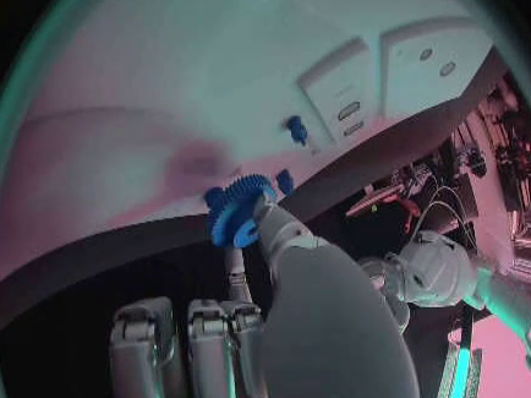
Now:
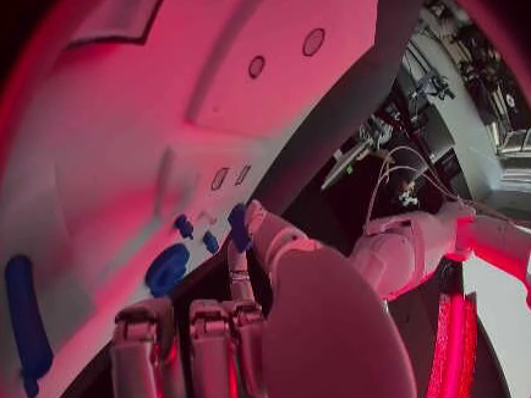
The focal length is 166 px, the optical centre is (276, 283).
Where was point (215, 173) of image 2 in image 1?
[349, 102]
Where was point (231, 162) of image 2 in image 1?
[360, 106]
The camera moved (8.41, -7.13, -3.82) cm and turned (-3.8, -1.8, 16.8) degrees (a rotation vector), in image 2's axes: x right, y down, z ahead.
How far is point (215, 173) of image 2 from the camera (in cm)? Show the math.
Match in image 1: (349, 102)
Lens distortion: too large to triangulate
Depth ≈ 13.5 cm
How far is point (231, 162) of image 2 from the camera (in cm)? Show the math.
Match in image 1: (360, 106)
Lens distortion: too large to triangulate
Depth ≈ 14.1 cm
